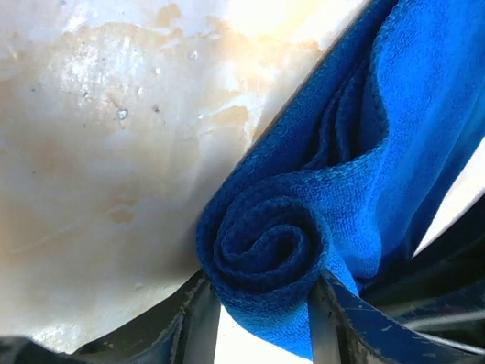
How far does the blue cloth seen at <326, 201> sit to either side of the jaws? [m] 0.022 m to the right
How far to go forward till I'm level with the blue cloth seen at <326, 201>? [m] 0.011 m
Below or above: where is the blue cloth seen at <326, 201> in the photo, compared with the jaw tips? above
